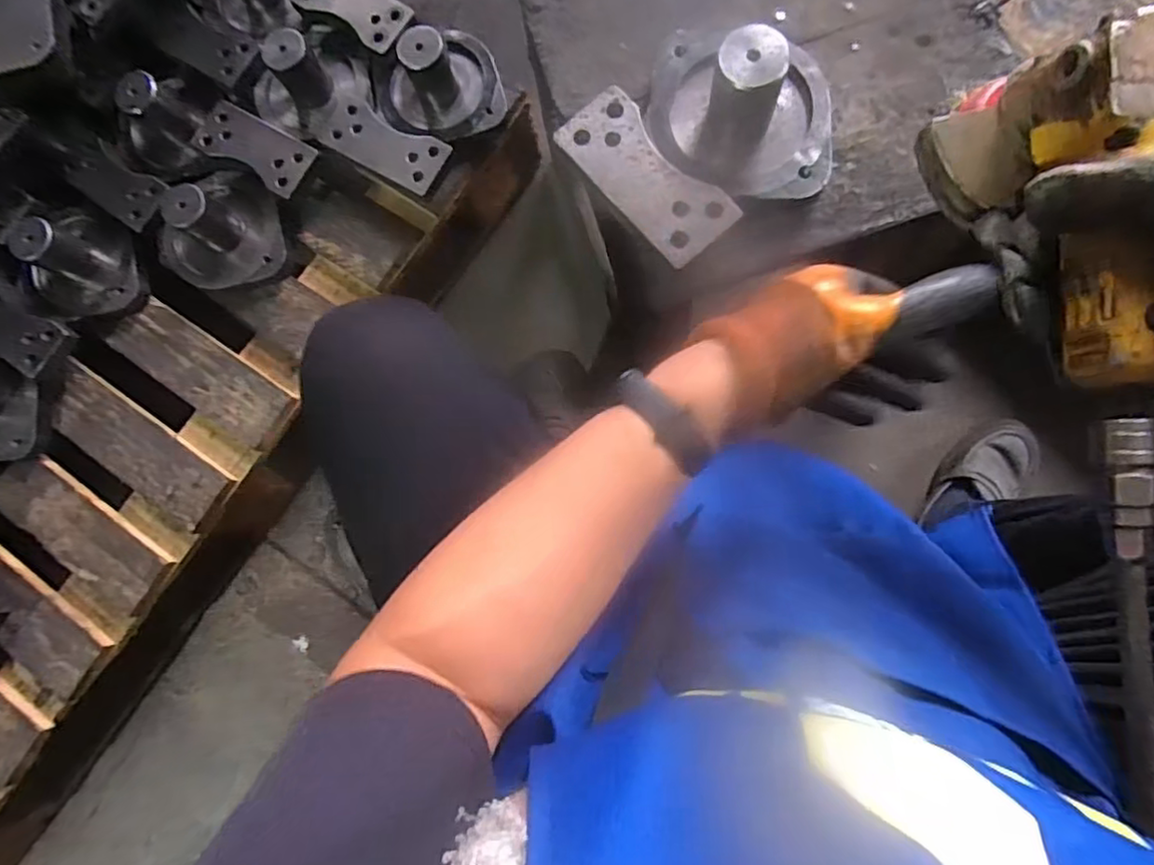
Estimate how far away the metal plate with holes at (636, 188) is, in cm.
45.0
